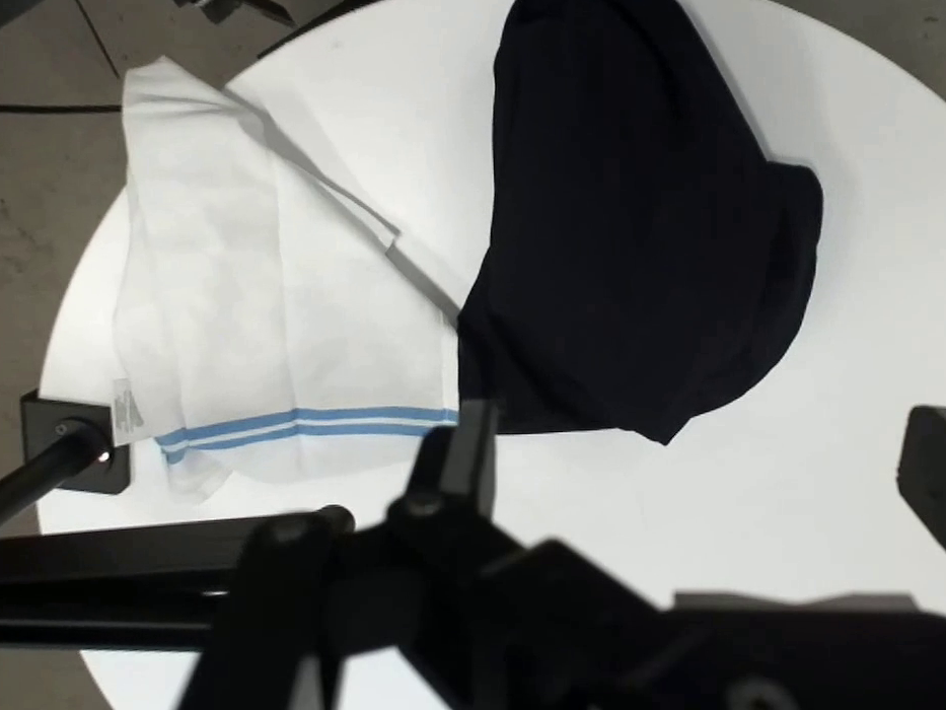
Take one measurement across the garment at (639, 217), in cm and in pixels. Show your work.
True size ≈ 21.1 cm
Edges: (495, 198), (817, 241)
Size in pixels = √((817 - 495)² + (241 - 198)²) = 325 px
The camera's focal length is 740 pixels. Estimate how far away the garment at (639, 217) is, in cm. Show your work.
Depth = focal length × true size / size in pixels = 740 × 21.1 / 325 = 48.0 cm
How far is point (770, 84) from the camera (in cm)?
52.5
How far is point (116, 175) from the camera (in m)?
1.377
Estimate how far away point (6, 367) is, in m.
1.486
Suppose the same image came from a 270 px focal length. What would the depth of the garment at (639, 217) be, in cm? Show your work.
Depth = focal length × true size / size in pixels = 270 × 21.1 / 325 = 17.5 cm
